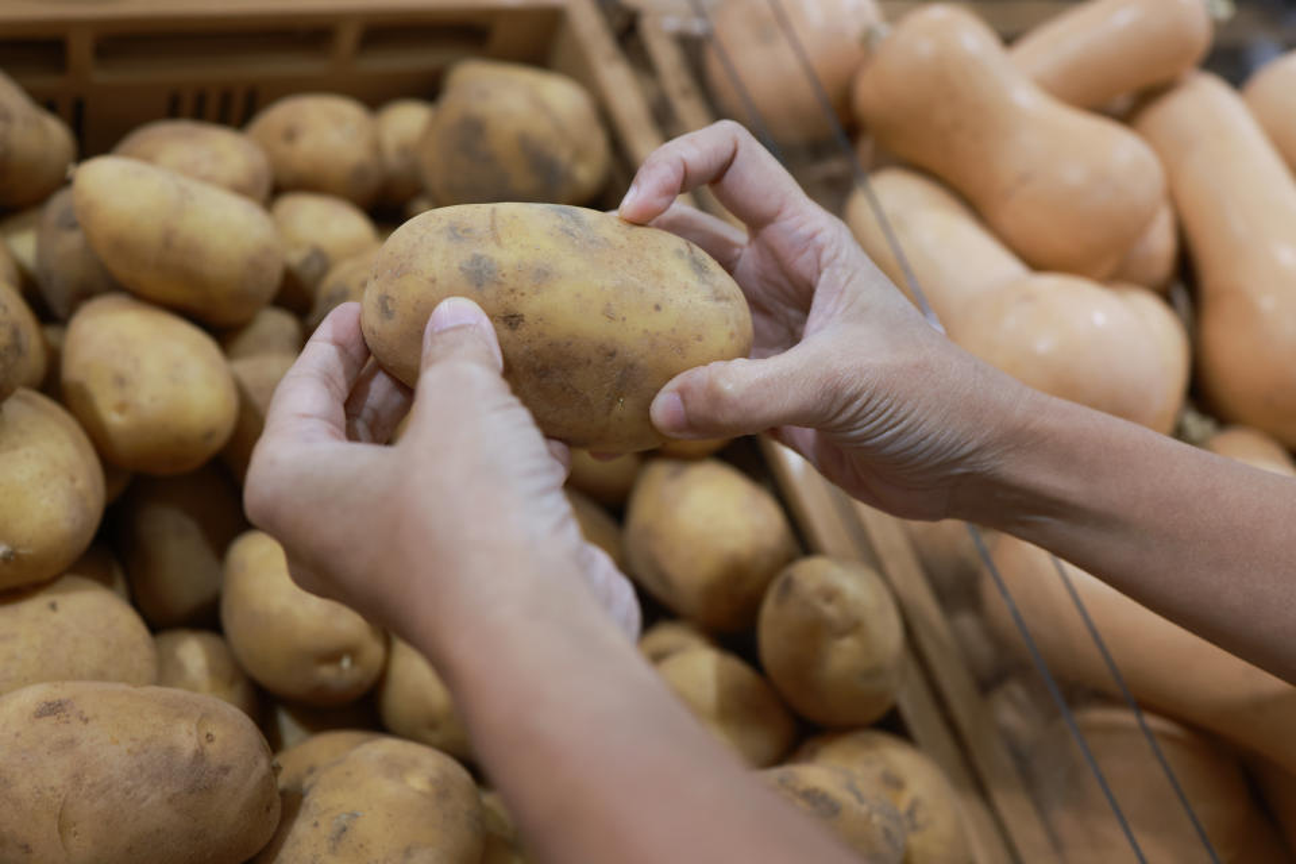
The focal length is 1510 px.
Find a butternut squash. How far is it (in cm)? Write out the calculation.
Position in the image: (1084, 346)
Endpoints: (968, 311), (1187, 378)
Size in pixels = √((1187 − 968)² + (378 − 311)²) = 229 px
Real size ≈ 10.6 cm
Depth = focal length × real size / size in pixels = 1510 × 10.6 / 229 = 69.9 cm
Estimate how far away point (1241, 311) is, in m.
0.772
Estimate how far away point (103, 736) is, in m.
0.468
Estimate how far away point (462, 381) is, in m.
0.406
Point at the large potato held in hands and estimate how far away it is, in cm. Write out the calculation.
Position in the image: (563, 309)
Endpoints: (374, 269), (749, 350)
Size in pixels = √((749 − 374)² + (350 − 269)²) = 384 px
Real size ≈ 12.2 cm
Depth = focal length × real size / size in pixels = 1510 × 12.2 / 384 = 48.0 cm
